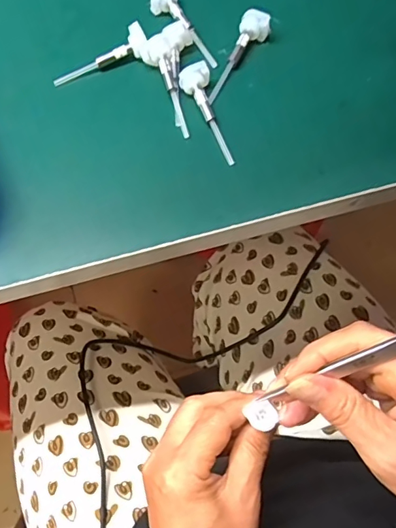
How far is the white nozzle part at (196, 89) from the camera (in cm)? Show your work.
Edges: (200, 60), (229, 165)
Real size: about 6.6 cm
Apparent size = sqrt((229 - 200)^2 + (165 - 60)^2) = 109 px
Focal length: about 470 px
Distance = focal length * real size / apparent size = 470 * 6.6 / 109 = 28.5 cm
